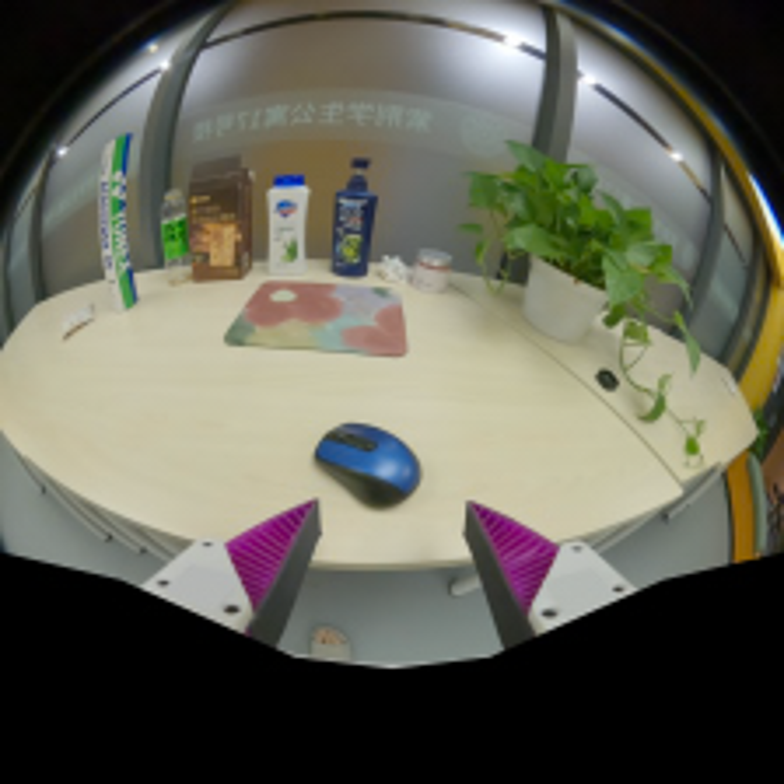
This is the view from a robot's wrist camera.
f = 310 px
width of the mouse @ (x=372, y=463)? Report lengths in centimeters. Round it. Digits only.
6
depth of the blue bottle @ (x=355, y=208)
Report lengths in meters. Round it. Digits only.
0.47
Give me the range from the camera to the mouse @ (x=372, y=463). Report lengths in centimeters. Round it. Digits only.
23
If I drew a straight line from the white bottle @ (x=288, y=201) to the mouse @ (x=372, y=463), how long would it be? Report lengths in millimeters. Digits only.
475
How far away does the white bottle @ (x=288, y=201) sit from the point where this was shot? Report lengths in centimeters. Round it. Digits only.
44
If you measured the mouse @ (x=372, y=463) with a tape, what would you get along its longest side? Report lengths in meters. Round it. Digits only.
0.08
